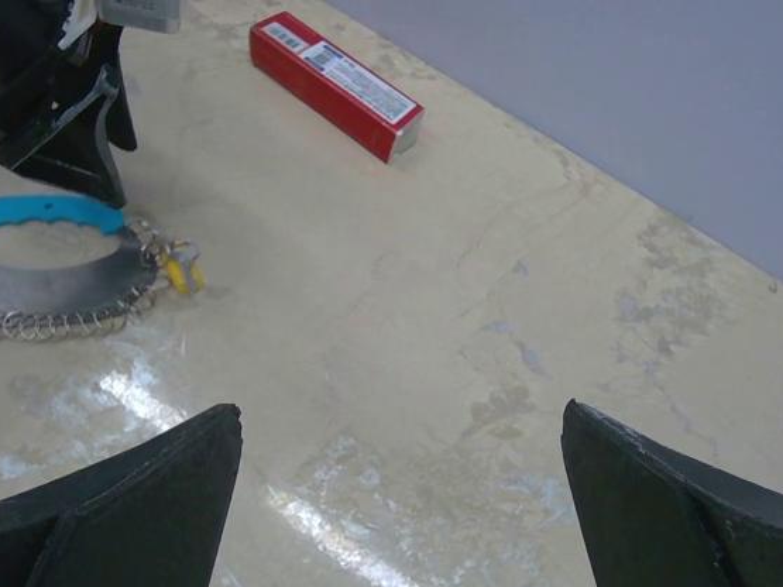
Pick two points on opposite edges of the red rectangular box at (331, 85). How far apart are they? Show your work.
Real span ≈ 6.0 cm
Edge pixels: (314, 109), (351, 60)
Span in pixels = √((351 - 314)² + (109 - 60)²) = 61 px
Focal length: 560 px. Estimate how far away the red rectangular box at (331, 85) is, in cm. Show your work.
Distance from the camera = focal length × real span / span in pixels = 560 × 6.0 / 61 = 55.1 cm
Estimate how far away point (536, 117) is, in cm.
60.8
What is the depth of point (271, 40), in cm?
53.8
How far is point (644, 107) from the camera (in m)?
0.538
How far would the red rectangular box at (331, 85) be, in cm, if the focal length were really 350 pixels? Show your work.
Distance from the camera = focal length × real span / span in pixels = 350 × 6.0 / 61 = 34.4 cm
